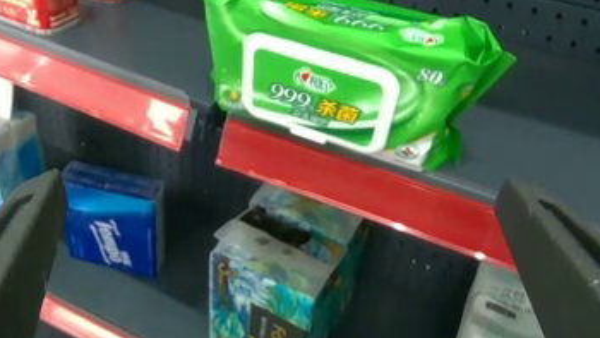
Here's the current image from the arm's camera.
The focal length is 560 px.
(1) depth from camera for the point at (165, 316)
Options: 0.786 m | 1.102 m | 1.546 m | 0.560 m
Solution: 0.786 m
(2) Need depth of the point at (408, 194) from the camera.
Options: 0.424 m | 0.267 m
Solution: 0.424 m
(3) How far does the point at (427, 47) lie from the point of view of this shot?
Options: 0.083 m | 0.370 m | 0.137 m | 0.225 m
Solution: 0.370 m
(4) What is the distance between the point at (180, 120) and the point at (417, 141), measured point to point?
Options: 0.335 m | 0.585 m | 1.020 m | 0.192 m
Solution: 0.192 m
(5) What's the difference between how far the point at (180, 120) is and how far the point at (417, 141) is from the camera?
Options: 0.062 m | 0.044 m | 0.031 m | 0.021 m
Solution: 0.062 m
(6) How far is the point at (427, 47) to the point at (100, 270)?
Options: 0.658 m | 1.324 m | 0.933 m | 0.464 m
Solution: 0.658 m
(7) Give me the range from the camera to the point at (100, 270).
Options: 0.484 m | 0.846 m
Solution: 0.846 m
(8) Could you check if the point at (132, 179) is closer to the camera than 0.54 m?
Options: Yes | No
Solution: No
